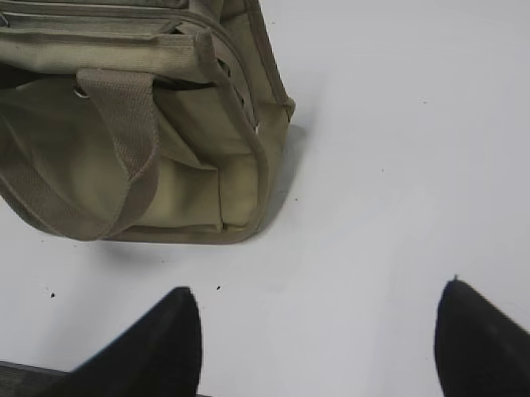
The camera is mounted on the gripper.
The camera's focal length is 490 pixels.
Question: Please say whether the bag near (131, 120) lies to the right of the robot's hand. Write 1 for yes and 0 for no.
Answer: 0

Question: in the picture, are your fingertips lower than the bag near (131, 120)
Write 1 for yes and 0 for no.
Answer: 1

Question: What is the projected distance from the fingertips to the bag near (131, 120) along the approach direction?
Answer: 20.9 cm

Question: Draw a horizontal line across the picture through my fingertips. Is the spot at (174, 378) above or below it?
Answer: below

